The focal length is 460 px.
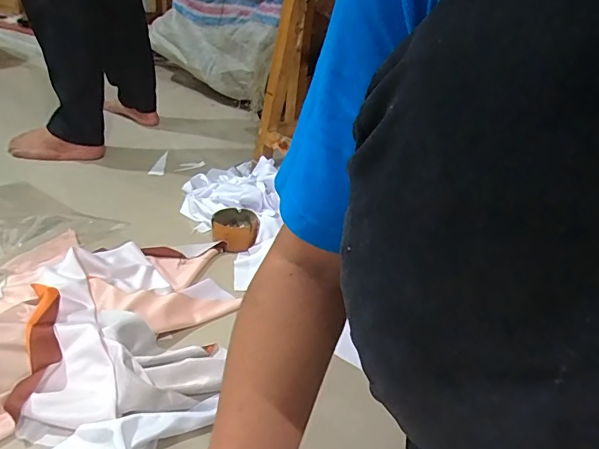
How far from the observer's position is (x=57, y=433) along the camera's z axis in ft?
1.588

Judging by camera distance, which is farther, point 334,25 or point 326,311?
point 326,311

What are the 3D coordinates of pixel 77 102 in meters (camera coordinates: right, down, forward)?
(-0.580, -0.318, 1.206)

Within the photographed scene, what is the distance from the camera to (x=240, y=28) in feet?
4.953

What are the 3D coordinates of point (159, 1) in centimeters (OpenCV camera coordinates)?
(-65.1, -103.6, 214.7)

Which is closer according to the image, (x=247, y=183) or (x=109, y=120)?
(x=247, y=183)

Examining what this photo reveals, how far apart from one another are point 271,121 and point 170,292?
1.667 feet

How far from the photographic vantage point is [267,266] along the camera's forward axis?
392mm

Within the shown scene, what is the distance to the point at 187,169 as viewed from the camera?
3.654ft

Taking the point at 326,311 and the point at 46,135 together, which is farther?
the point at 46,135

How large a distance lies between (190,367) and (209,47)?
1.337 metres

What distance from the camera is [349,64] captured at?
0.272 m

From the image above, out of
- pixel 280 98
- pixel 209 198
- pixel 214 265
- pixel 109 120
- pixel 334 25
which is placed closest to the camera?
pixel 334 25

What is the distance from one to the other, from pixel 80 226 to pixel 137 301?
8.61 inches

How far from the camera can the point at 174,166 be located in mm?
1123

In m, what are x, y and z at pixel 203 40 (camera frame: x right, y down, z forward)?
(-0.341, -0.654, 1.642)

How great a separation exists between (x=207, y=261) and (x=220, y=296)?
9.2 cm

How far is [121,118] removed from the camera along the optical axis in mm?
1352

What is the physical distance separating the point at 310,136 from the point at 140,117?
3.687ft

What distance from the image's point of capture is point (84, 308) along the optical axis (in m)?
0.627

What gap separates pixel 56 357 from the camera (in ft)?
1.779

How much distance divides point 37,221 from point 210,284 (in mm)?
332

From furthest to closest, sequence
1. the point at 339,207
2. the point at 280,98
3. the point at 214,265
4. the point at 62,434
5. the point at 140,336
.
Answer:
1. the point at 280,98
2. the point at 214,265
3. the point at 140,336
4. the point at 62,434
5. the point at 339,207
